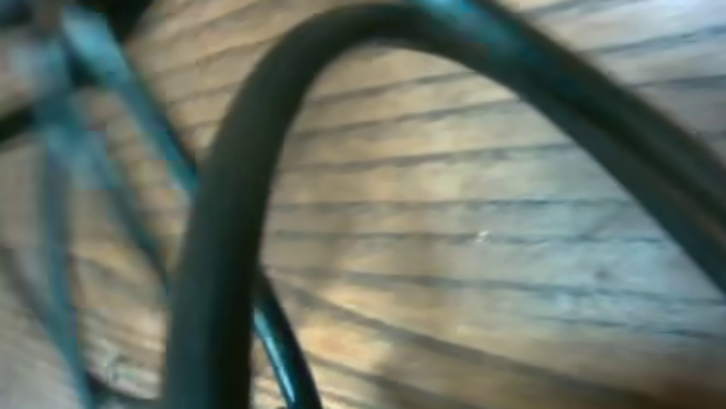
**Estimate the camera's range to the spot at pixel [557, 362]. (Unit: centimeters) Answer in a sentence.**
The spot at pixel [557, 362] lies at roughly 9.9 centimeters from the camera.

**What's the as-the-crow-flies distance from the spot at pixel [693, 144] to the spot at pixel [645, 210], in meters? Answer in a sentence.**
The 3D distance between the spot at pixel [693, 144] and the spot at pixel [645, 210] comes to 0.011 meters.

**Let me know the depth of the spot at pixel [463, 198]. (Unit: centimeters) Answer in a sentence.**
In this image, the depth of the spot at pixel [463, 198] is roughly 10.7 centimeters.

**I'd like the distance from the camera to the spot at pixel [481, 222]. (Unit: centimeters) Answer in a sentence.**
The distance from the camera to the spot at pixel [481, 222] is 10.5 centimeters.

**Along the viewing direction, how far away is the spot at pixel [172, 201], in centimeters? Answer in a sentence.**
The spot at pixel [172, 201] has a depth from the camera of 15.1 centimeters.

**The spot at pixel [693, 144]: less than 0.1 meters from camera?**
Yes.

